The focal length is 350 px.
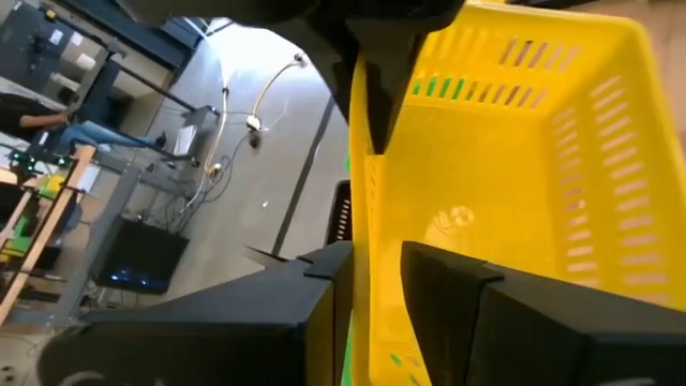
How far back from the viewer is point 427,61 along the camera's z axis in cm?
20.9

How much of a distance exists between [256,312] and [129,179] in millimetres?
3068

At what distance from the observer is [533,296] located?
0.05 meters

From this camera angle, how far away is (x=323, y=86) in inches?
86.70

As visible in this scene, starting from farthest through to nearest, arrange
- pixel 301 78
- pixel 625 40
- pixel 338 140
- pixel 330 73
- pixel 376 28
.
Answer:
pixel 301 78, pixel 338 140, pixel 625 40, pixel 330 73, pixel 376 28

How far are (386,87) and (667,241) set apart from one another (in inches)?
5.71

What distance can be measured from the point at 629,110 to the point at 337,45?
15.8 cm

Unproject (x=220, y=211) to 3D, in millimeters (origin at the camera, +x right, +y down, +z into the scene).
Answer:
(-875, 120, 2423)

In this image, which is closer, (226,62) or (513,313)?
(513,313)

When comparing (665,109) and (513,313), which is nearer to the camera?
(513,313)

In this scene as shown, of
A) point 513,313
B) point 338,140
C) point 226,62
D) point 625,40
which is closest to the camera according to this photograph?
point 513,313

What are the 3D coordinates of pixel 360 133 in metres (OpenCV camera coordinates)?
(0.006, -0.024, 0.136)

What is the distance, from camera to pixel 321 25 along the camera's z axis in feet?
0.41

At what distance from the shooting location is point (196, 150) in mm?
3074

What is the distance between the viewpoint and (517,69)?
0.21 m

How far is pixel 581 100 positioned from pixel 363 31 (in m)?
0.17

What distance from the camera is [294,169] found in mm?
2054

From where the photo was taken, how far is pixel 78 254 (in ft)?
7.91

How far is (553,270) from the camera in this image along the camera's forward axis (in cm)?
20.2

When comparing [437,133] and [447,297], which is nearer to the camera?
[447,297]

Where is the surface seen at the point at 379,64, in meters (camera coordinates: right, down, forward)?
(0.013, -0.049, 0.131)

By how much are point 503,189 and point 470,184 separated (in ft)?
0.07

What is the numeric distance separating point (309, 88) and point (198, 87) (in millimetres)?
1911
